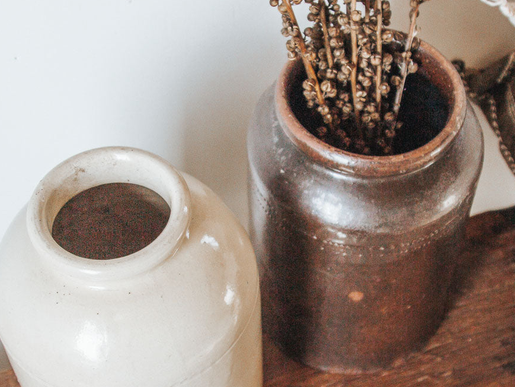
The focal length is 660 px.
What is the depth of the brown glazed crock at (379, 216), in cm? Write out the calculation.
Edges: (421, 42), (421, 346)
Real size ≈ 25.9 cm
Size in the image = 346 - 42 = 304 px
Distance = focal length · real size / size in the image = 660 · 25.9 / 304 = 56.2 cm
